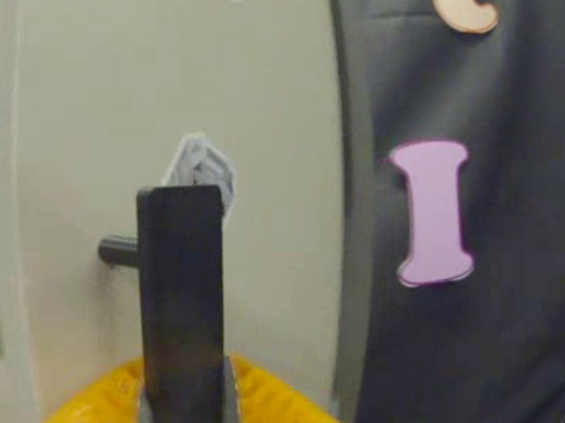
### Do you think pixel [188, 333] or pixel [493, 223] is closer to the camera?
Pixel [188, 333]

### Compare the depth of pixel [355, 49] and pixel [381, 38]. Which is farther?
Pixel [381, 38]

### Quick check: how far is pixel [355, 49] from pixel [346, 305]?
19.8 centimetres

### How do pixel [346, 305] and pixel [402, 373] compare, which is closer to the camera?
Pixel [346, 305]

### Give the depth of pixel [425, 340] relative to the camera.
84.2 centimetres

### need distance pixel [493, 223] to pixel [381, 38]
45.2 centimetres

